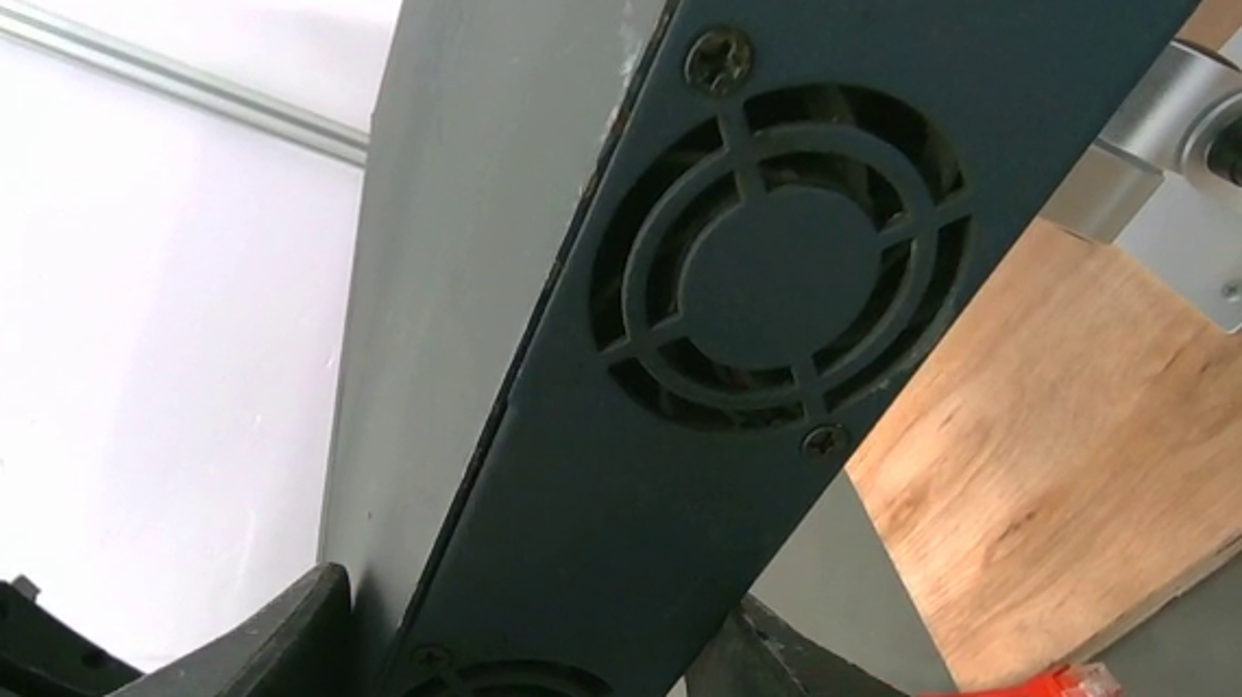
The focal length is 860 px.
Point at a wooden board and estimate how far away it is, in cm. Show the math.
Position in the image: (1051, 478)
Edge pixels: (938, 646), (1193, 311)
Span in the image = √((1193 − 938)² + (646 − 311)²) = 421 px
Real span ≈ 17.2 cm
Depth = focal length × real span ÷ span in the image = 860 × 17.2 ÷ 421 = 35.1 cm
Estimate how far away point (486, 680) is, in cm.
11.8
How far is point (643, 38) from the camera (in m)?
0.067
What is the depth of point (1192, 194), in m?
0.330
